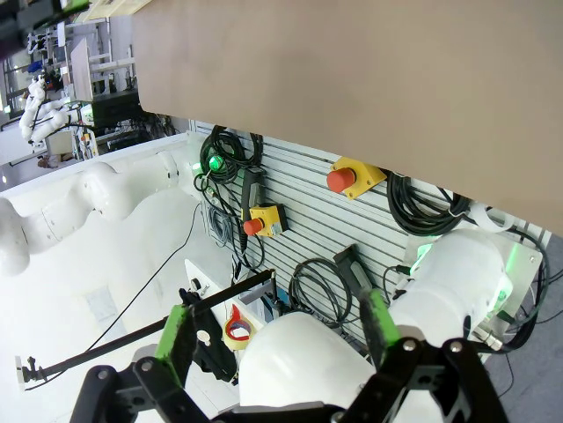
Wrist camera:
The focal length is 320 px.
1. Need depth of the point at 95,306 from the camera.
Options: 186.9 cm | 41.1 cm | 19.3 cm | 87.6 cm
186.9 cm
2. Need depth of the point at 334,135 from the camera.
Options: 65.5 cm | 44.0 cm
44.0 cm
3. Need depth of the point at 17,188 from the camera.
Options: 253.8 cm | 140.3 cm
140.3 cm
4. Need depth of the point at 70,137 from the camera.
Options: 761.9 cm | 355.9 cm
355.9 cm
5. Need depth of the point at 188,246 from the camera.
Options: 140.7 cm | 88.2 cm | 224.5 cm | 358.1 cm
224.5 cm
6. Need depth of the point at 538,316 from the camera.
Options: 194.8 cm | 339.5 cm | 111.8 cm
111.8 cm
